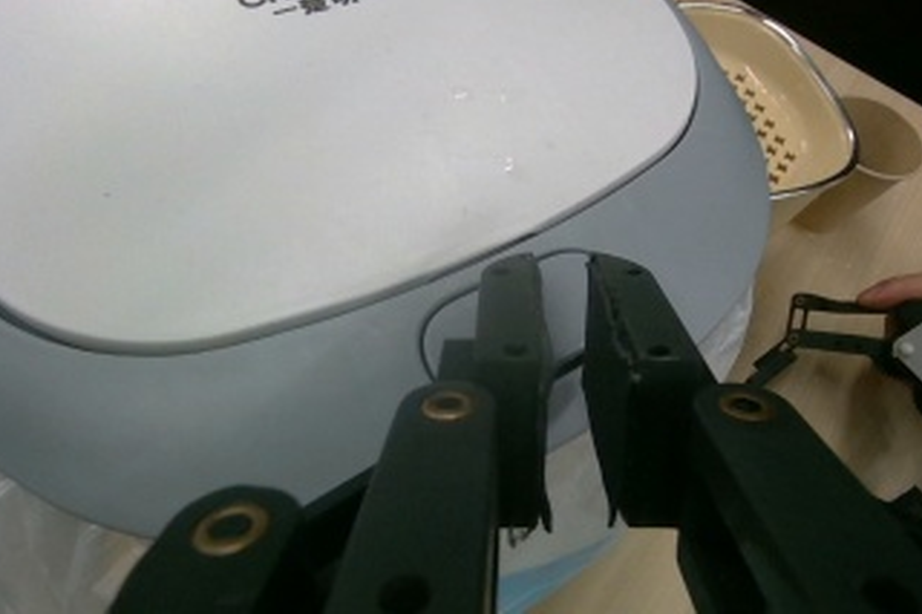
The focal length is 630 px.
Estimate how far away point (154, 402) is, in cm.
9.9
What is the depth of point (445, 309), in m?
0.094
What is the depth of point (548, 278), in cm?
10.3
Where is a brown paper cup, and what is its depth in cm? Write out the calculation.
Location: (888, 142)
Opposite edges: (846, 219), (890, 110)
Apparent size = √((890 − 846)² + (219 − 110)²) = 118 px
Physical size ≈ 8.2 cm
Distance from the camera = focal length × physical size / apparent size = 630 × 8.2 / 118 = 43.8 cm
